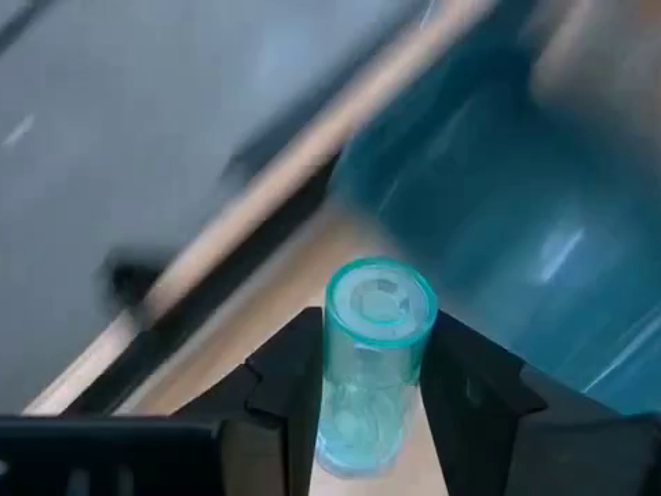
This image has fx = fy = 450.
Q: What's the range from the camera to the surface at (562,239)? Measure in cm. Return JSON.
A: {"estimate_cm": 26.6}
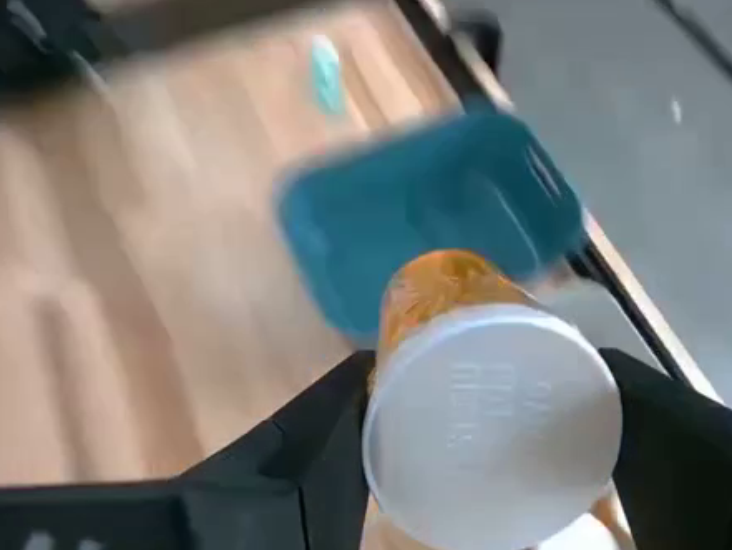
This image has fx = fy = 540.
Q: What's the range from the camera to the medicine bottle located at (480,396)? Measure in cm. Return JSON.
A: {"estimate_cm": 8.1}
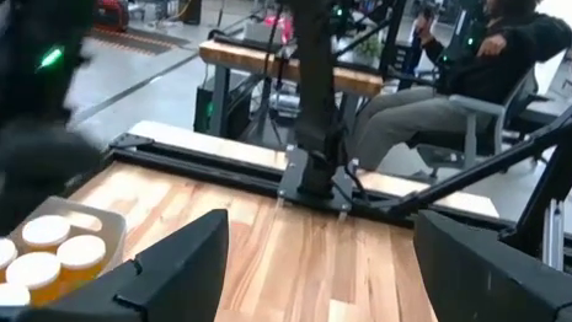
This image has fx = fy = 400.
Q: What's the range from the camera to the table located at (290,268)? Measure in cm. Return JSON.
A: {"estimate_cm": 54.6}
